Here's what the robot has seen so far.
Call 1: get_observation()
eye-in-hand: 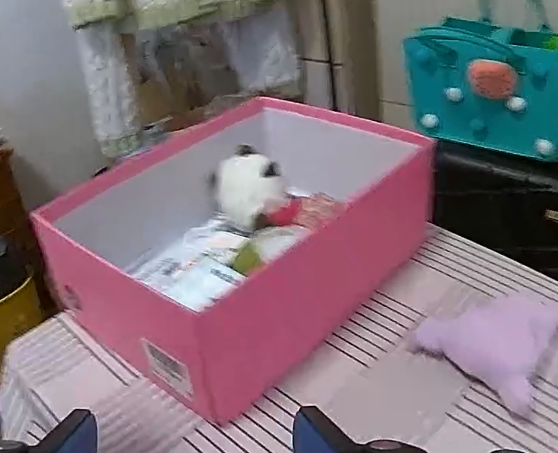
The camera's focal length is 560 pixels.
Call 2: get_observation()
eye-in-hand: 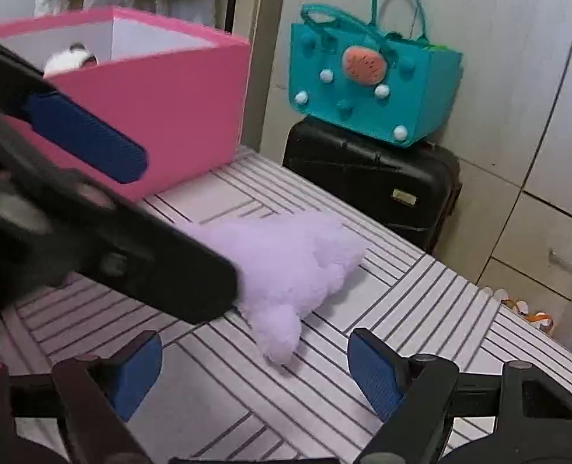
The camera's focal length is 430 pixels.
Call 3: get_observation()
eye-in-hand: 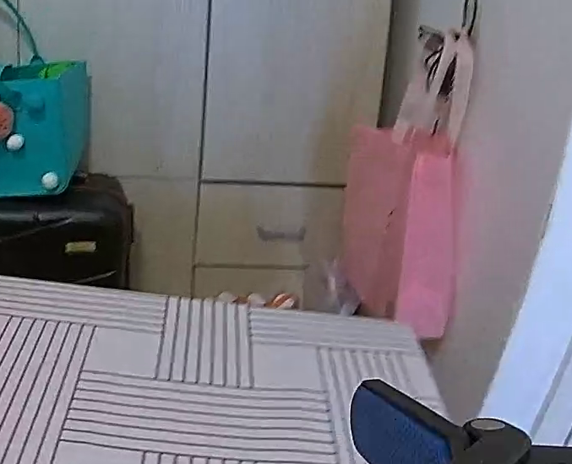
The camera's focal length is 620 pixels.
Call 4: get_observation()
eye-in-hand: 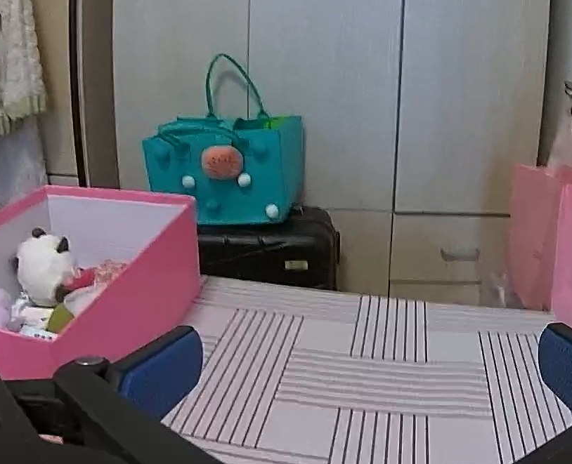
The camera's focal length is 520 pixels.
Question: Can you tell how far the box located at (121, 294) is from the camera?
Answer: 386 mm

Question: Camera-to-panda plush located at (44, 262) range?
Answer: 512 mm

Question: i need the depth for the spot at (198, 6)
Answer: 1135 mm

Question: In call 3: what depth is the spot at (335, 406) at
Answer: 448 mm

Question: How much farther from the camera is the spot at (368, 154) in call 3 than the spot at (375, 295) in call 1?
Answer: 546 mm

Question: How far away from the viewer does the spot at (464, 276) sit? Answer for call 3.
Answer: 830 mm

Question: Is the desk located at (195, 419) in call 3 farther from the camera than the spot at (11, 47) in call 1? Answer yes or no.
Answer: no

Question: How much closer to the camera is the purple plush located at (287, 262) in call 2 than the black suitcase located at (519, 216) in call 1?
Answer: 732 mm

